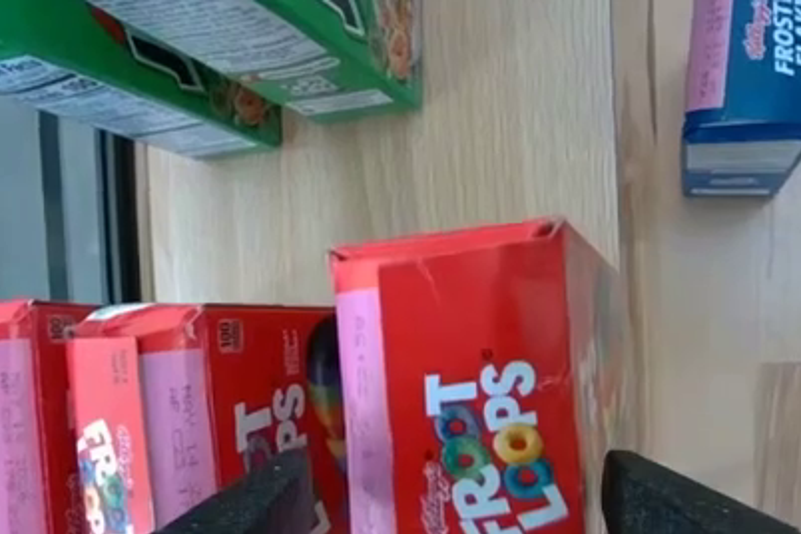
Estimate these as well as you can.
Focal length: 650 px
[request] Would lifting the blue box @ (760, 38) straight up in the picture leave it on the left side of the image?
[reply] No
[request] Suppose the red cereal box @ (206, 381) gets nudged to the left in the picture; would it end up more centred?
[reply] No
